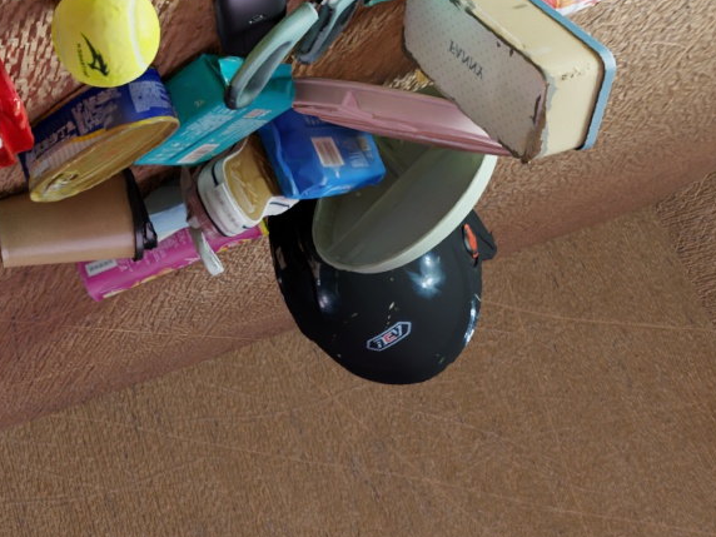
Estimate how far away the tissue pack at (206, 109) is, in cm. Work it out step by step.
Opposite edges: (135, 162), (291, 65)
Real span across the line of sight ≈ 14.8 cm
Apparent span = √((291 - 135)² + (162 - 65)²) = 184 px
Focal length ≈ 1150 px
Depth = focal length × real span / apparent span = 1150 × 14.8 / 184 = 92.5 cm
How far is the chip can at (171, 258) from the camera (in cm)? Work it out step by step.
Opposite edges: (84, 286), (262, 225)
Real span across the line of sight ≈ 21.1 cm
Apparent span = √((262 - 84)² + (286 - 225)²) = 188 px
Depth = focal length × real span / apparent span = 1150 × 21.1 / 188 = 129.1 cm
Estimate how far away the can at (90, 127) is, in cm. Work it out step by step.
Opposite edges: (24, 170), (169, 98)
Real span across the line of sight ≈ 12.5 cm
Apparent span = √((169 - 24)² + (170 - 98)²) = 162 px
Depth = focal length × real span / apparent span = 1150 × 12.5 / 162 = 88.7 cm
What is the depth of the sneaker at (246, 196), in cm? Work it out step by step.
Opposite edges: (198, 250), (297, 201)
Real span across the line of sight ≈ 10.2 cm
Apparent span = √((297 - 198)² + (250 - 201)²) = 110 px
Depth = focal length × real span / apparent span = 1150 × 10.2 / 110 = 106.6 cm
